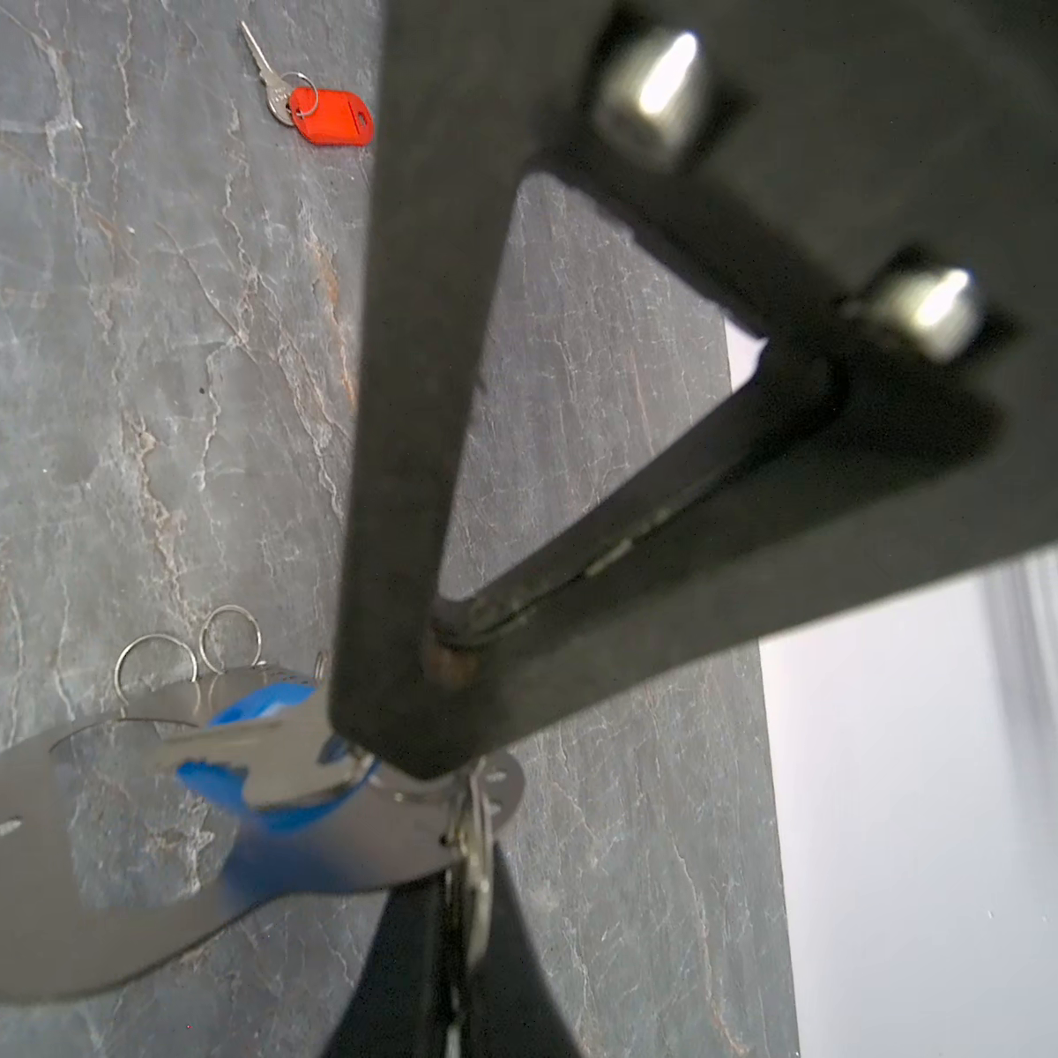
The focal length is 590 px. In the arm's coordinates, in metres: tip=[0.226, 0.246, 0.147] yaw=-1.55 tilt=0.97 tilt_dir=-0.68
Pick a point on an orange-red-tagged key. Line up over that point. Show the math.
Orange-red-tagged key: pixel (324, 115)
Spot straight below the gripper: (439, 847)
Gap right in the picture: about 0.047 m, after correcting for the viewing angle (in raw pixels, the point is left of the landing spot)
Gap up in the picture: about 0.248 m
Picture right, in the arm's axes = (cos(yaw), sin(yaw)) = (cos(-1.55), sin(-1.55)) = (0.021, -1.000)
Picture up, in the arm's axes = (-sin(yaw), cos(yaw)) = (1.000, 0.021)
Move = gap right * picture right + gap up * picture up = 0.047 * (0.021, -1.000) + 0.248 * (1.000, 0.021) = (0.249, -0.042) m
New position = tip + move = (0.226, 0.246) + (0.249, -0.042) = (0.475, 0.204) m
Length of the move = sqrt(0.249^2 + (-0.042)^2) = 0.253 m
Lined up before moving (within 0.02 m)? 0.253 >= 0.02, so no
